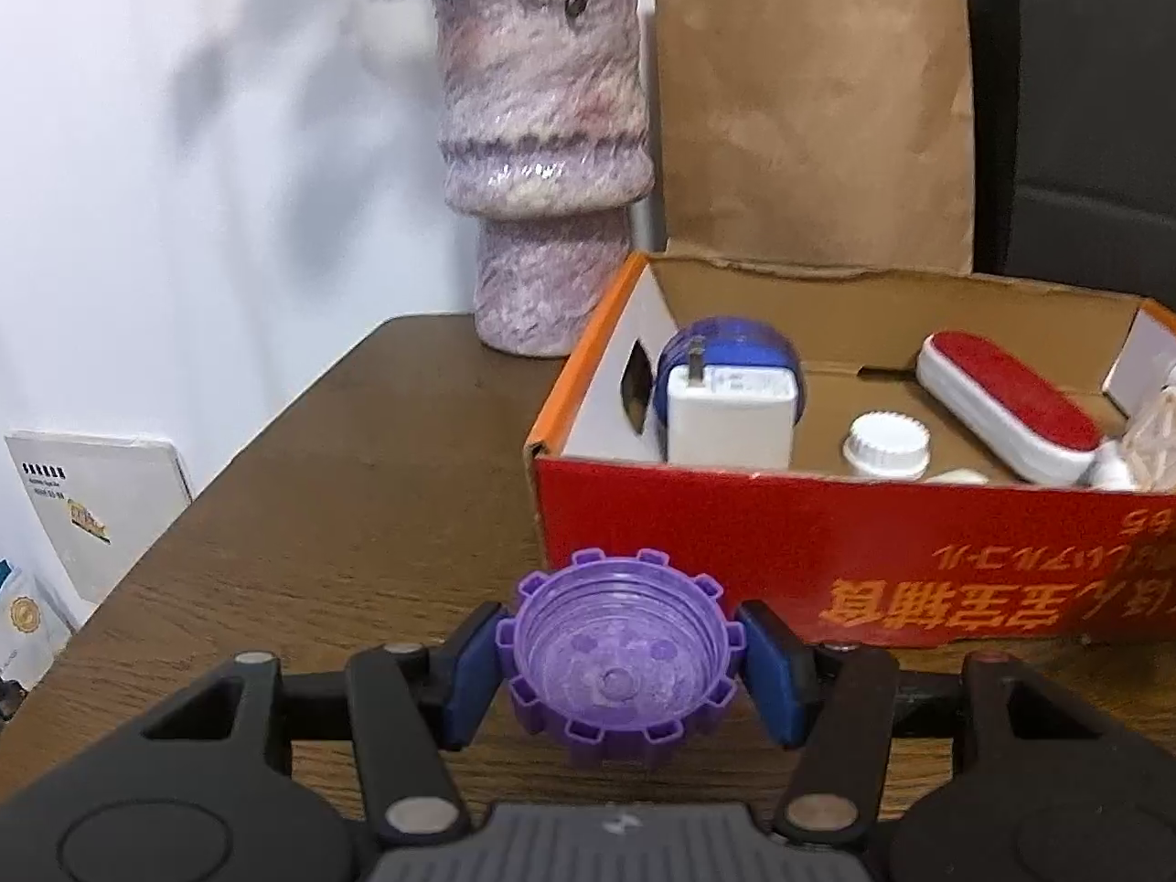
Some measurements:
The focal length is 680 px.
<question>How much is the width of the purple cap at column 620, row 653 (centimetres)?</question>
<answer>5.0 centimetres</answer>
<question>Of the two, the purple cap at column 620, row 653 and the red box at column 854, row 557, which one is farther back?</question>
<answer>The red box</answer>
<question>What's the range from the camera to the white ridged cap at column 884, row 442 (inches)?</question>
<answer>11.5 inches</answer>
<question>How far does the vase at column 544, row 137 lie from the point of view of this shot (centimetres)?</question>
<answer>34.2 centimetres</answer>
